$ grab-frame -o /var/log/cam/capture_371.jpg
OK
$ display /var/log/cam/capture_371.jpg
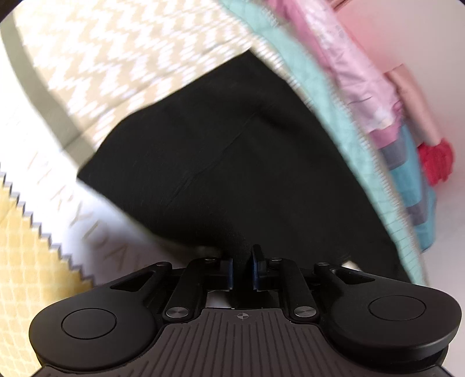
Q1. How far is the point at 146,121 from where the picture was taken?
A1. 156 mm

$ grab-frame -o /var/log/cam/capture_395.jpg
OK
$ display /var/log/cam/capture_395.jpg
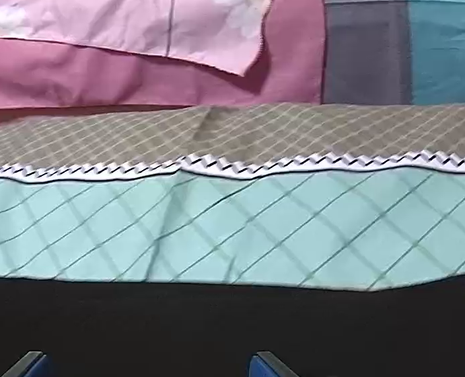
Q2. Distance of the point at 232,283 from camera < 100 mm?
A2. No

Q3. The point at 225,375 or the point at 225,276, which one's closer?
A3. The point at 225,375

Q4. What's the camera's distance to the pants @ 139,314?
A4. 228 mm

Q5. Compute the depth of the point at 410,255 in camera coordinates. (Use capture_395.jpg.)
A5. 233 mm

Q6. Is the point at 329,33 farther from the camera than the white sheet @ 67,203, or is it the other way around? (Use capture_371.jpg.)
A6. The point at 329,33

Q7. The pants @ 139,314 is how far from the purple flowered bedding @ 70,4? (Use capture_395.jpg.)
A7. 655 mm

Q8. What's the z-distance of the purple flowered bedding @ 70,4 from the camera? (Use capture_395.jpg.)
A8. 739 mm

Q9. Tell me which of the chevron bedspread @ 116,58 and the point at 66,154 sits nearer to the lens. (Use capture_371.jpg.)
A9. The point at 66,154

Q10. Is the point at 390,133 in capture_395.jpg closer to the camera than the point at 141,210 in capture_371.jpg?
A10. No

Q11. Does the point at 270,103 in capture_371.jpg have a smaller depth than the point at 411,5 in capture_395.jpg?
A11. Yes

